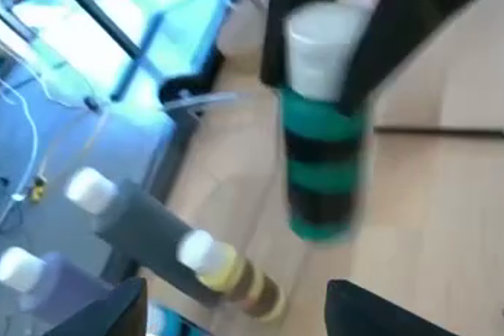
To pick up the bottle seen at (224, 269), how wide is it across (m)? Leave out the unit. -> 0.030
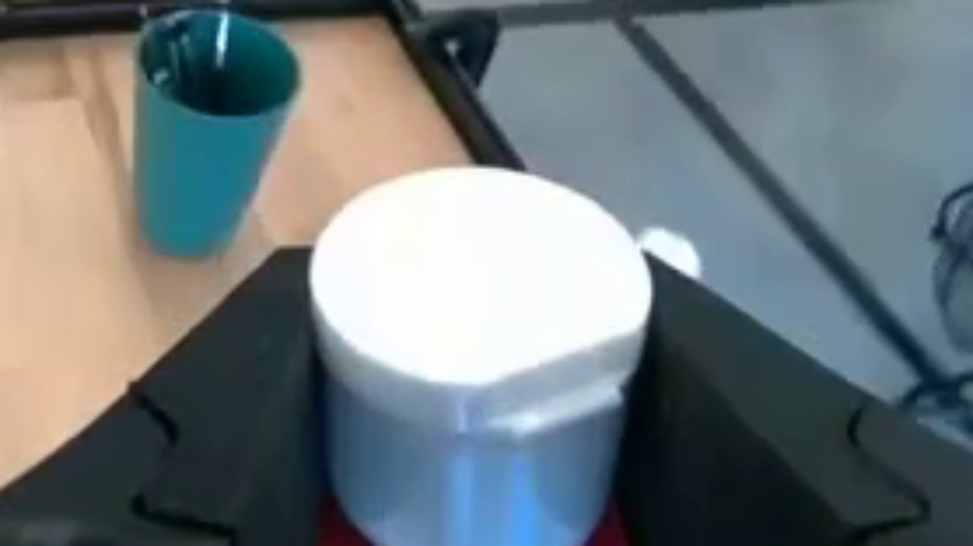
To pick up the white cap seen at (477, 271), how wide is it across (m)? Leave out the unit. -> 0.027
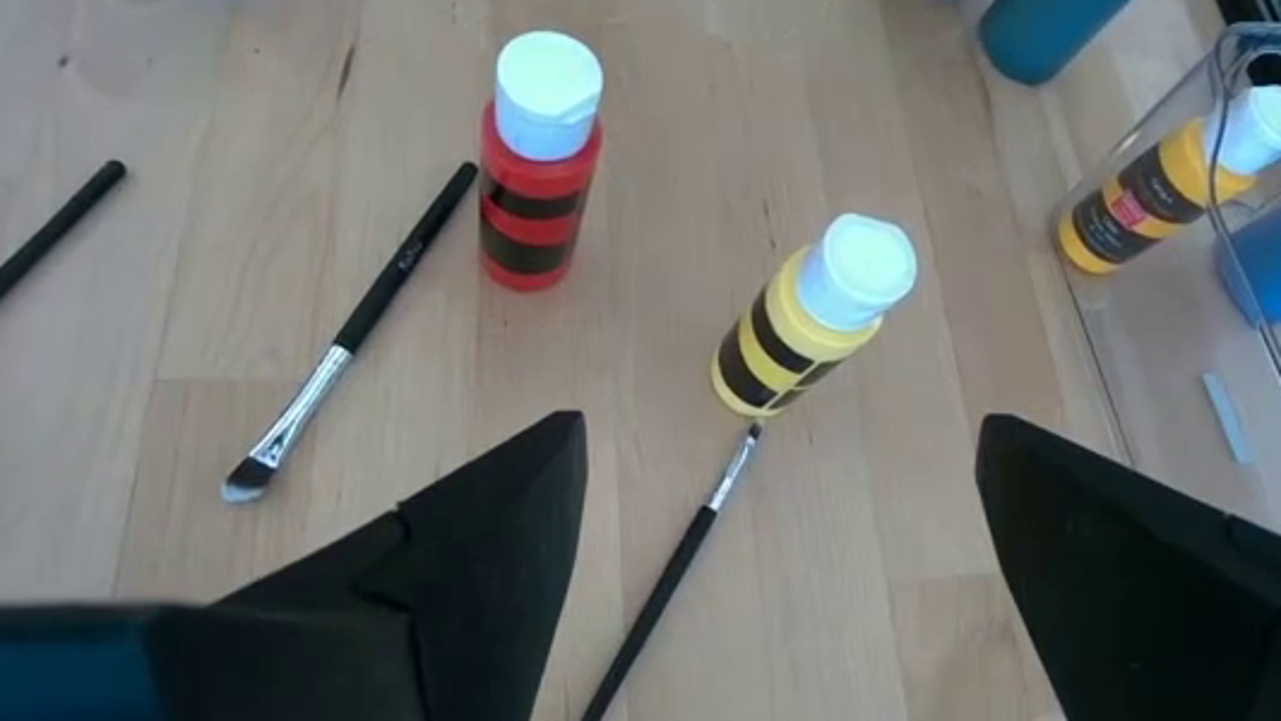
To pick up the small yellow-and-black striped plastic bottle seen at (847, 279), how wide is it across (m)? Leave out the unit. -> 0.031
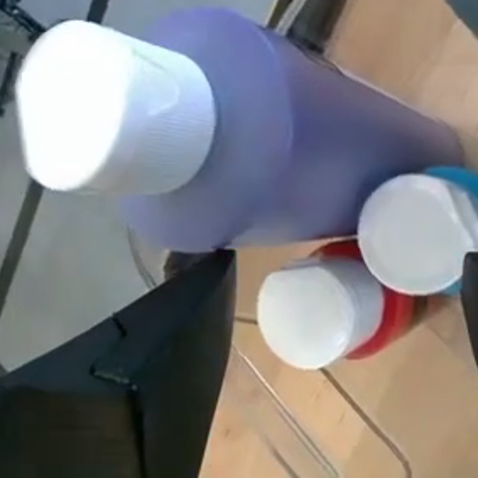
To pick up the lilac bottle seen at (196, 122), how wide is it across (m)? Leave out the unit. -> 0.047
